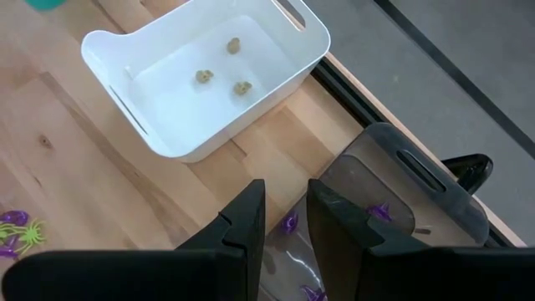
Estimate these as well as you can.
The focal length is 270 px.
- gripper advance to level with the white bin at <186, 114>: 20.0 centimetres
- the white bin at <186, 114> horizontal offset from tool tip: left: 10.0 centimetres
